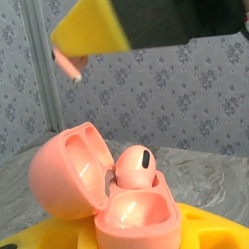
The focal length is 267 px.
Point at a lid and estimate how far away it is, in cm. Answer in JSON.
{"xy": [67, 172], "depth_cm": 5.9}
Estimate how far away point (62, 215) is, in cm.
6.5
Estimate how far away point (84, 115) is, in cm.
82.5
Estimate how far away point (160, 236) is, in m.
0.055
